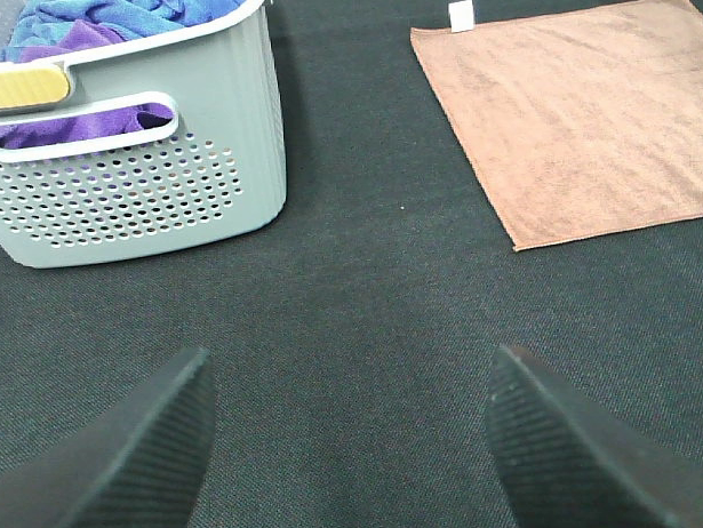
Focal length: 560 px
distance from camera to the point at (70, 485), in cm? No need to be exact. about 7 centimetres
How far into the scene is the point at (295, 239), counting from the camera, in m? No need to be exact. about 0.47 metres
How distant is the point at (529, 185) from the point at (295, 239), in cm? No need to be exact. about 21 centimetres
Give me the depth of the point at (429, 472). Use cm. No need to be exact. about 35 centimetres
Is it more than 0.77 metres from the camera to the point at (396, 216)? nope
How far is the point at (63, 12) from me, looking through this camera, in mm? about 512 millimetres
